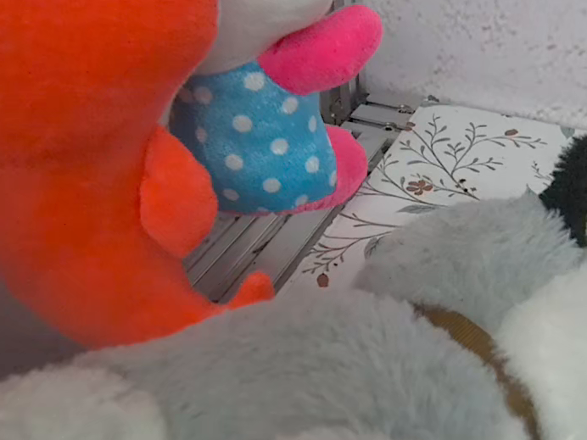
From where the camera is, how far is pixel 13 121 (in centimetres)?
14.4

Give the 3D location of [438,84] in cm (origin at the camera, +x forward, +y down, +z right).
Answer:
(43.5, -9.8, 11.3)

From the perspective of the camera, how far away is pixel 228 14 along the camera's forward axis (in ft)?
0.589

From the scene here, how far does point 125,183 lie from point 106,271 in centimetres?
2.4

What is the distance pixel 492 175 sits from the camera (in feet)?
1.154

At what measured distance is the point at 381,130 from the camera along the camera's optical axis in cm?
41.8

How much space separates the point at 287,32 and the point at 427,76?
27.1 centimetres

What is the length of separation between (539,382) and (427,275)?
0.134 feet

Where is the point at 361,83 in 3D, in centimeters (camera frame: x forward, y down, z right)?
(47.0, -10.3, 5.8)

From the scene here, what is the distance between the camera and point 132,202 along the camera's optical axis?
16.9cm

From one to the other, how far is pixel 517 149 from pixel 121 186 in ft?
0.932

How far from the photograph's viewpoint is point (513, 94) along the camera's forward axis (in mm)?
407

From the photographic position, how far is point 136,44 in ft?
0.466

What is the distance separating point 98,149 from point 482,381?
0.106m

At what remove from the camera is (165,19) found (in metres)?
0.142

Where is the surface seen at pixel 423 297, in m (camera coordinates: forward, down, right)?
(0.151, 0.020, 0.036)

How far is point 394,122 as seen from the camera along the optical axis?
1.394 feet
